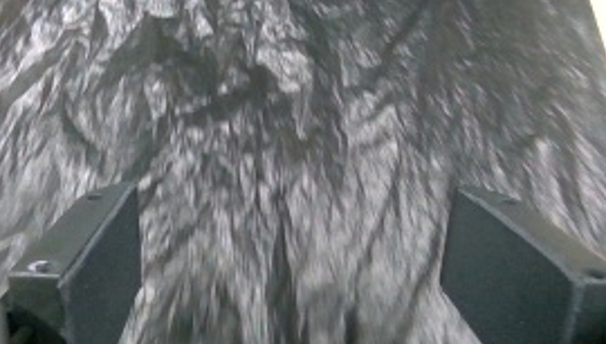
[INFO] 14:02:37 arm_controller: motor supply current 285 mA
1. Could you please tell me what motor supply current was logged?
The logged motor supply current was 285 mA.
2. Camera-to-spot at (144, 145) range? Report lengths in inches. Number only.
5.9
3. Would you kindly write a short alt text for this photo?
A wrist camera's view of crinkled, shiny dark plastic-like material between two dark gripper fingers.
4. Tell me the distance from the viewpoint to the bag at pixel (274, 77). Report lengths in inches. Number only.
6.8
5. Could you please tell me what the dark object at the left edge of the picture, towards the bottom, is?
A gripper finger
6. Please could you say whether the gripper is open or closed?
The gripper is open.
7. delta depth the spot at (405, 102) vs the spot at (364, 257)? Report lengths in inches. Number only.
1.1
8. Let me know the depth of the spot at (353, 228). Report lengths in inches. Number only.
5.9
